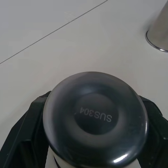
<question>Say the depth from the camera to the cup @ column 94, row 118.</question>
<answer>Approx. 0.062 meters</answer>
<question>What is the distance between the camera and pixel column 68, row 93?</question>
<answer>Approx. 0.066 meters</answer>
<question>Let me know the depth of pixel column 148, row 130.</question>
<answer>Approx. 0.063 meters</answer>
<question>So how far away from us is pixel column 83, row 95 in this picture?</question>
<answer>Approx. 0.066 meters</answer>
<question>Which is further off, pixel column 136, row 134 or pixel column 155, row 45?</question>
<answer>Pixel column 155, row 45</answer>
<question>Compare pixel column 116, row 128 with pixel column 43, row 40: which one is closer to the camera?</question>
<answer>Pixel column 116, row 128</answer>
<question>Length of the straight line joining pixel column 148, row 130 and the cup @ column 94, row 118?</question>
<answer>Approx. 0.024 meters</answer>
